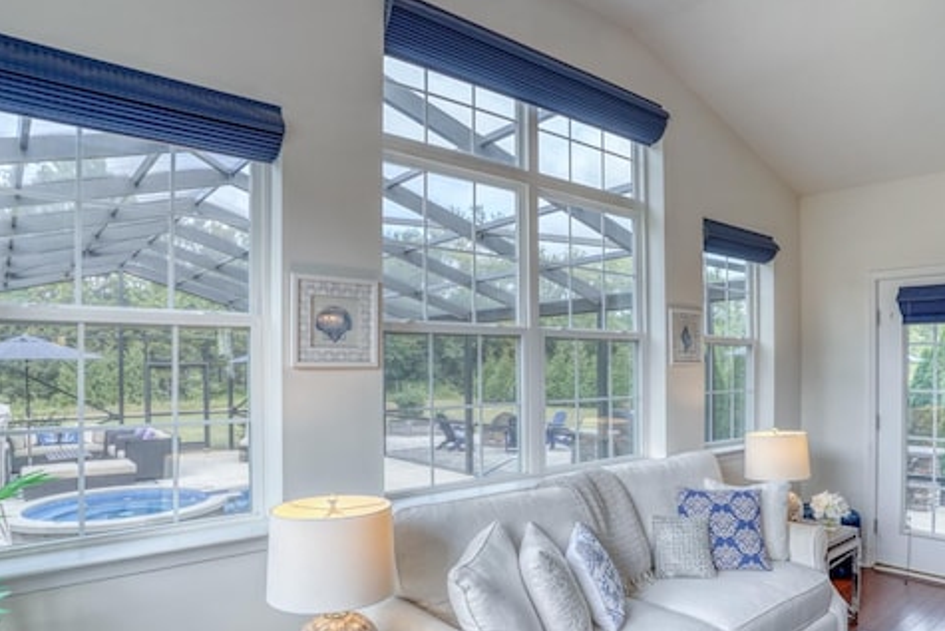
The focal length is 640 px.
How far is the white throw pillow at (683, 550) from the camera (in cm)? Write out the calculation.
Edge pixels: (652, 545), (710, 545)
True span ≈ 25.8 cm
Span in pixels = 710 - 652 = 58 px
Distance from the camera = focal length * true span / span in pixels = 640 * 25.8 / 58 = 284.7 cm
